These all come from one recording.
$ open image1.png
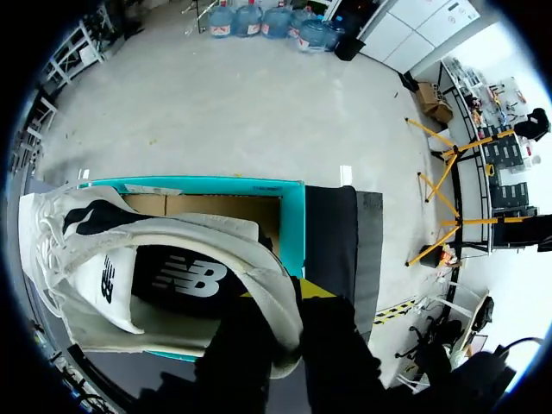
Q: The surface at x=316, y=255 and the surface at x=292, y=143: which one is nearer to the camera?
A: surface at x=316, y=255
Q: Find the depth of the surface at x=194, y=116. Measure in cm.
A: 106
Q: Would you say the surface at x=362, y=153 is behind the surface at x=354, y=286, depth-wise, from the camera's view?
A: Yep.
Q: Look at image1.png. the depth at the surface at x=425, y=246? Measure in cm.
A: 147
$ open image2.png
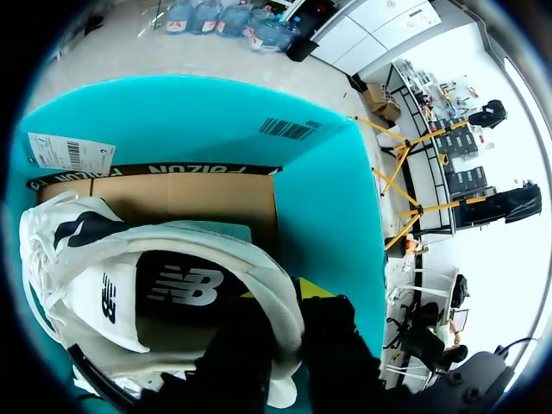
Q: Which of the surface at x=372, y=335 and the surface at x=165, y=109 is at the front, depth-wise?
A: surface at x=165, y=109
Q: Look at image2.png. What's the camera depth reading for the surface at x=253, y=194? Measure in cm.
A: 23
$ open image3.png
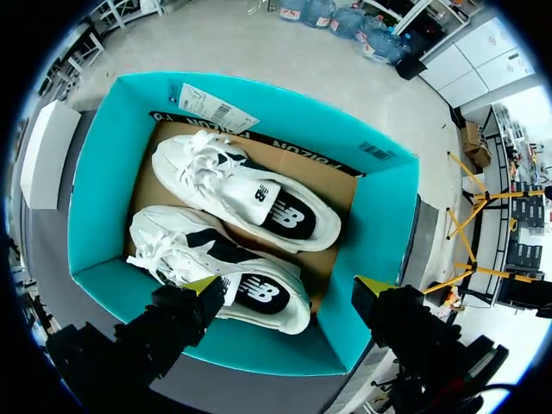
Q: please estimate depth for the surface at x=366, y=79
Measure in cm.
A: 119
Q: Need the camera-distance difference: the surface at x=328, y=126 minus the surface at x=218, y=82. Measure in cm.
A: 4
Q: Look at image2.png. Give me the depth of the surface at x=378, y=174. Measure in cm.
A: 173
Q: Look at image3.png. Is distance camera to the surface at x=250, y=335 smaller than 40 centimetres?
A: Yep.
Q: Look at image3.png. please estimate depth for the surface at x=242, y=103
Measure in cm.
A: 17
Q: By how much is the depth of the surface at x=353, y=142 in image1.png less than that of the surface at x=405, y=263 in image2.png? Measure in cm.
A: 59
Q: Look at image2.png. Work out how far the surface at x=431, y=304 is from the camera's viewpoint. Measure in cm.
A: 167
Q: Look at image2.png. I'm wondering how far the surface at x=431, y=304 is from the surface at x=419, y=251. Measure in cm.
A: 115
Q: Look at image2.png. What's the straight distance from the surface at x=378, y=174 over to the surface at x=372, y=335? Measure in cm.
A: 191
